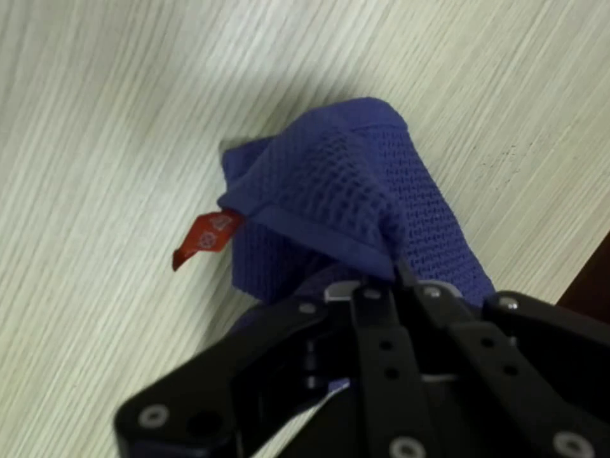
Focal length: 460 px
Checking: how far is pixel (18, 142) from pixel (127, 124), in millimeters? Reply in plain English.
Straight-line distance, pixel (18, 142) to pixel (127, 124): 45mm.

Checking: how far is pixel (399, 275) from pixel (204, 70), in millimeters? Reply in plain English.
Straight-line distance, pixel (399, 275) to pixel (204, 70): 133mm.

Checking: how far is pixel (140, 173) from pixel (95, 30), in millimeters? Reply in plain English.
Straight-line distance, pixel (140, 173) to pixel (95, 30): 64mm.

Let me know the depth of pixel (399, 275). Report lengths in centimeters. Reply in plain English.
Pixel (399, 275) sits 14cm from the camera.

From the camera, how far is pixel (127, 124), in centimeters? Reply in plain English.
The range from the camera to pixel (127, 124) is 21cm.

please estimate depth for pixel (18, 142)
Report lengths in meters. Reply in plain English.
From where the picture was taken, pixel (18, 142) is about 0.19m away.

